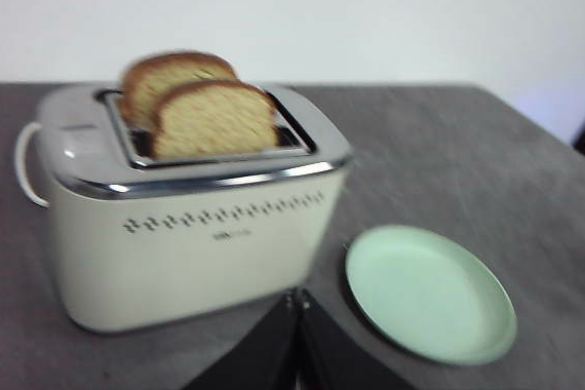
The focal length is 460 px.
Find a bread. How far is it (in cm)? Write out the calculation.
Pixel: (153, 76)
Edges: (121, 109), (212, 55)
Apparent size = √((212 - 121)² + (109 - 55)²) = 106 px
Real size ≈ 8.8 cm
Depth = focal length × real size / apparent size = 460 × 8.8 / 106 = 38.2 cm
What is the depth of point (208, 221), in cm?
36.2
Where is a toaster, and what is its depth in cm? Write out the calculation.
Pixel: (158, 241)
Edges: (49, 207), (333, 210)
Apparent size = √((333 - 49)² + (210 - 207)²) = 284 px
Real size ≈ 23.5 cm
Depth = focal length × real size / apparent size = 460 × 23.5 / 284 = 38.1 cm
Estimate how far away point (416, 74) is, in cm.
108.9
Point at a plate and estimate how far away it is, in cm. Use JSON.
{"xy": [423, 289], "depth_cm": 54.8}
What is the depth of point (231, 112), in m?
0.365
